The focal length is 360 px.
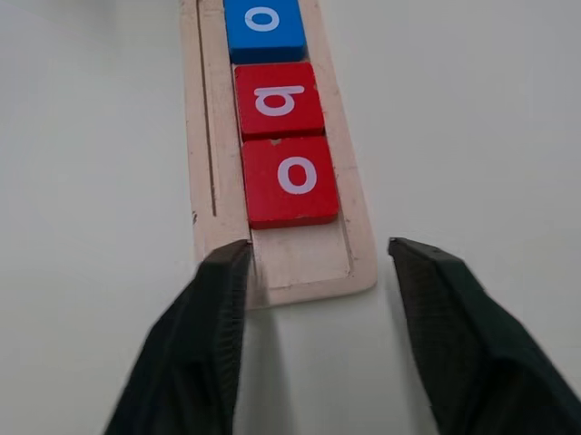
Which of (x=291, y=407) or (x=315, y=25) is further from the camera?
(x=315, y=25)

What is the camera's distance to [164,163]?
14.3 cm

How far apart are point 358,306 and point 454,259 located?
0.052 metres

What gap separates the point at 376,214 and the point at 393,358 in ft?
0.174

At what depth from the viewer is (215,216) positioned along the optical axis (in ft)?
0.439

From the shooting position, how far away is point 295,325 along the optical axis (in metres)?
0.120

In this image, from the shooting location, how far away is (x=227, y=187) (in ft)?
0.452

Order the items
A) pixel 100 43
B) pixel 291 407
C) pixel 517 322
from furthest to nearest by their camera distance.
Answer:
1. pixel 100 43
2. pixel 291 407
3. pixel 517 322

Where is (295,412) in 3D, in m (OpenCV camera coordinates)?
(0.003, 0.061, 0.110)

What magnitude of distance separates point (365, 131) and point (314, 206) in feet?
0.159

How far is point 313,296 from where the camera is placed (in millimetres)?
120

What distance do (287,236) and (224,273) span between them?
53 mm

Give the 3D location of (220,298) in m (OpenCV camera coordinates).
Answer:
(-0.013, 0.016, 0.071)

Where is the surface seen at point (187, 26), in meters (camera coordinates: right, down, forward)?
(-0.044, -0.086, 0.160)

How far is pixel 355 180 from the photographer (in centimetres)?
13.9

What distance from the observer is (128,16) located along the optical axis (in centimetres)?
16.5

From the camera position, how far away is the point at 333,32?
0.542ft

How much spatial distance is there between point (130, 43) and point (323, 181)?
111 millimetres

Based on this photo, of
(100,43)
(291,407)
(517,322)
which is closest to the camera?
(517,322)

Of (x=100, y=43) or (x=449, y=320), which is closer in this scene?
(x=449, y=320)

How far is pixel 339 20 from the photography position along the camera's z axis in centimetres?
16.8

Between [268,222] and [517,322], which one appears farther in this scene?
[268,222]

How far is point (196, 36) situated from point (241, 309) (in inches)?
4.96
